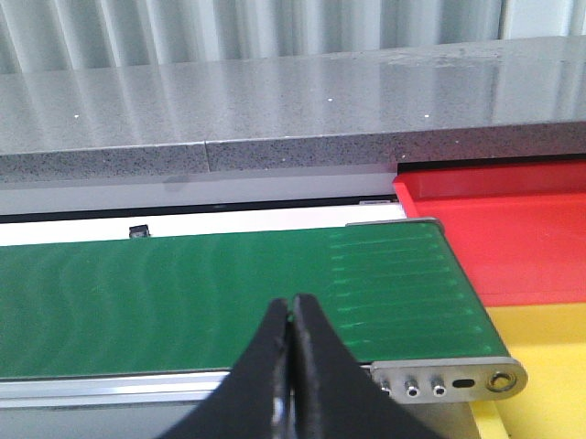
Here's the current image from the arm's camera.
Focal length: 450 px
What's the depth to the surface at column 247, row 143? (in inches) 20.4
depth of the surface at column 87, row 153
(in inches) 20.9
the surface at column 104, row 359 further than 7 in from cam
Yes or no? yes
